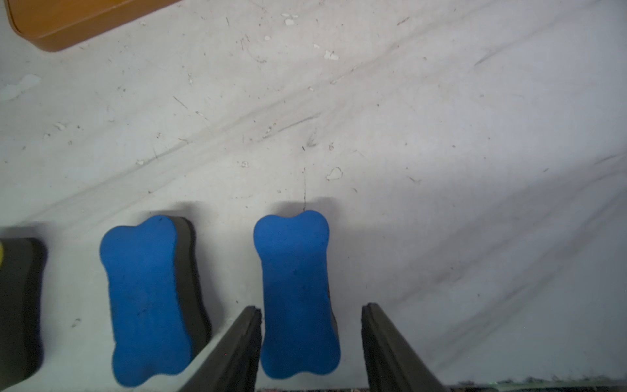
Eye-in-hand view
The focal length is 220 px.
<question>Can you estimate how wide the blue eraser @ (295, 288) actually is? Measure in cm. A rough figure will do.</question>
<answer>~3 centimetres</answer>
